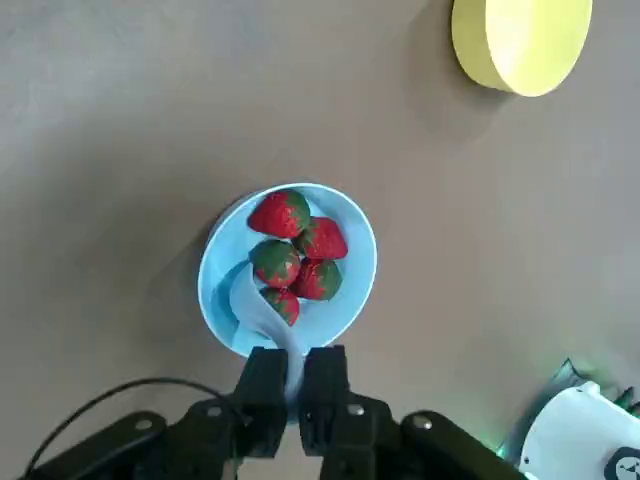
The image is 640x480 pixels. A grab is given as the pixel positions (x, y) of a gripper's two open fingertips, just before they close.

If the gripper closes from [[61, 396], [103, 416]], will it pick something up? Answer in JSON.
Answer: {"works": true}

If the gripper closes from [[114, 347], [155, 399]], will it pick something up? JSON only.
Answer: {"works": false, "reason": "slips"}

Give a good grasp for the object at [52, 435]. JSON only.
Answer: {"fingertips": [[74, 389], [98, 415]]}

